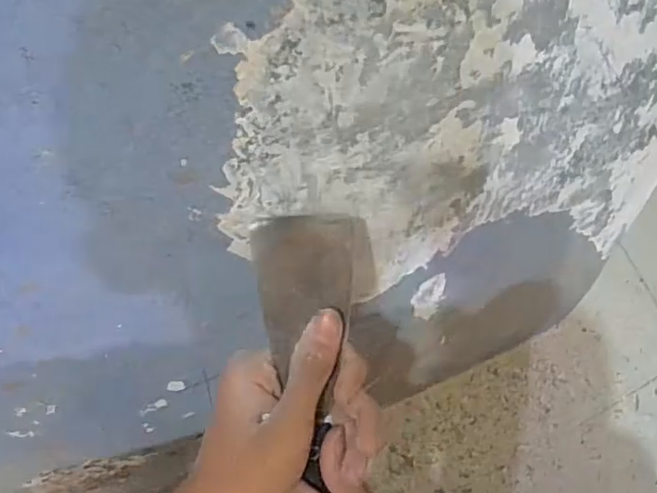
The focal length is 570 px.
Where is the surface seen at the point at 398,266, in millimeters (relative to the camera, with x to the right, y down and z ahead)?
(46, 12, 374)

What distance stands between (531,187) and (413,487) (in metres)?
0.418

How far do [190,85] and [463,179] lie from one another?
0.594 ft

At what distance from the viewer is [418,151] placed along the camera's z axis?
0.917ft

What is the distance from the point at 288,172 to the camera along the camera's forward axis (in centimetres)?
25.0

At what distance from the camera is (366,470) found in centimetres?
27.2

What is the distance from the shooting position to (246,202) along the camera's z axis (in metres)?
0.253

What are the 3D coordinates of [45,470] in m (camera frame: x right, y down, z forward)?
(-0.240, 0.190, 0.419)

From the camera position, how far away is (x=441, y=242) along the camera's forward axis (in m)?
0.372

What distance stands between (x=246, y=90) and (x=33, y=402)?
0.246 metres

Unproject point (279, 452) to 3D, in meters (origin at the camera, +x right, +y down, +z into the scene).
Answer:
(-0.022, 0.099, 0.264)

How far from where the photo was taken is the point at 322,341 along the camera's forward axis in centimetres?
27.2

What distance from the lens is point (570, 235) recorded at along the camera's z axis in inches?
18.43

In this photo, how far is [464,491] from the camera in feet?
2.055

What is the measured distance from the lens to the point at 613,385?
0.686 metres
